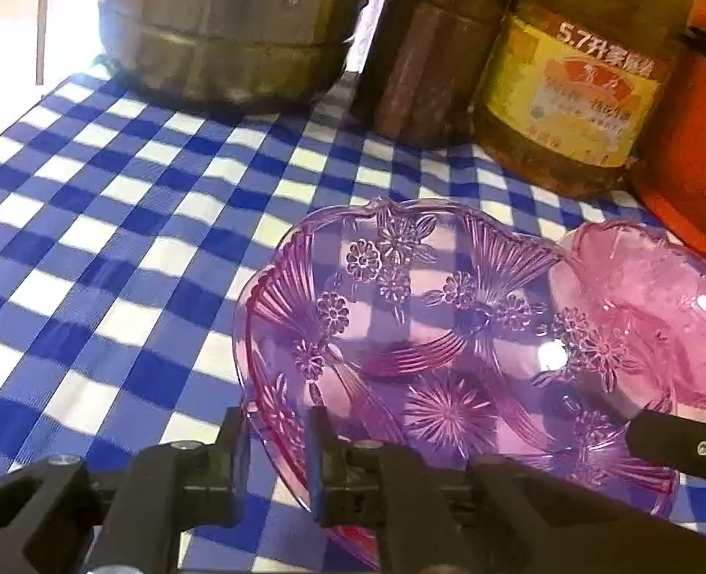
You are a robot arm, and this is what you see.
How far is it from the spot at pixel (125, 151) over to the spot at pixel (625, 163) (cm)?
Best guess: 46.5 cm.
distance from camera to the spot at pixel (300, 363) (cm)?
The camera is 19.6 cm from the spot at pixel (300, 363).
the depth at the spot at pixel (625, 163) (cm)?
50.9 cm.
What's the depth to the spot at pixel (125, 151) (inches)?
It's about 15.5 in away.
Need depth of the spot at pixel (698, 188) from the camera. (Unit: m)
0.491 m, roughly.
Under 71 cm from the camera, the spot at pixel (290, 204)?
yep
